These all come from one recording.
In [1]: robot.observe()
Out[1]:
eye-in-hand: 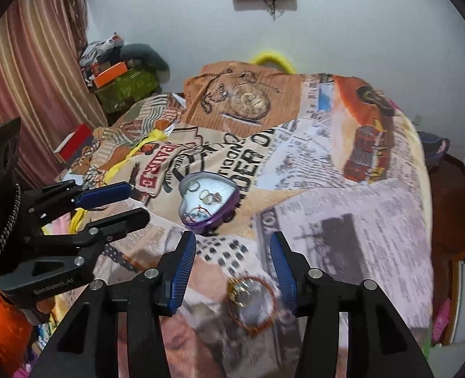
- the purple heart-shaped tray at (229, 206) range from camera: 11.4 inches
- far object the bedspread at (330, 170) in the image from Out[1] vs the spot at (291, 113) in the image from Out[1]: The spot at (291, 113) in the image from Out[1]
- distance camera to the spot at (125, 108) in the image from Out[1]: 51.7 inches
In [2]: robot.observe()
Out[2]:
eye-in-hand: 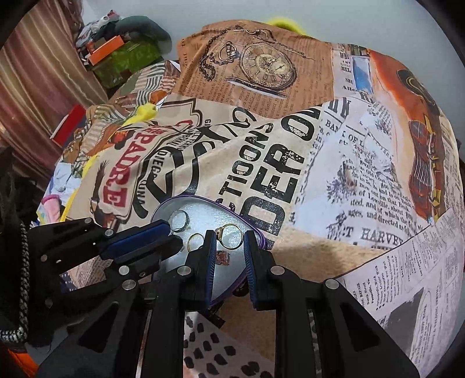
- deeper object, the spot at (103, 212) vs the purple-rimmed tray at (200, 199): The spot at (103, 212)
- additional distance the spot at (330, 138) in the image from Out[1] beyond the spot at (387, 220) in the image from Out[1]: 5.9 inches
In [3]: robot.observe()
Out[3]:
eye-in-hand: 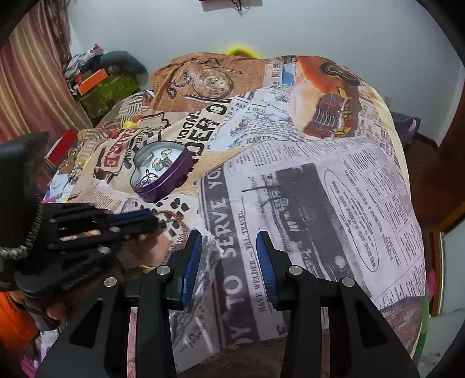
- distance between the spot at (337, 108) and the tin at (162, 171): 16.4 inches
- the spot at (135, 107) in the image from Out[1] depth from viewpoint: 39.6 inches
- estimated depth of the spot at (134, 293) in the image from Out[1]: 2.5 inches
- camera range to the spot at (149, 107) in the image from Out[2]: 15.4 inches
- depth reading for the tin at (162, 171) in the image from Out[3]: 9.7 inches
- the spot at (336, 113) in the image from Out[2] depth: 7.3 inches
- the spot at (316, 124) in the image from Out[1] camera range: 15.3 inches
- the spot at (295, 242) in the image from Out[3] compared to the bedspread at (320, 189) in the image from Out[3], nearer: The spot at (295, 242) in the image from Out[3]
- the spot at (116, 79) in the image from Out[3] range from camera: 44.1 inches
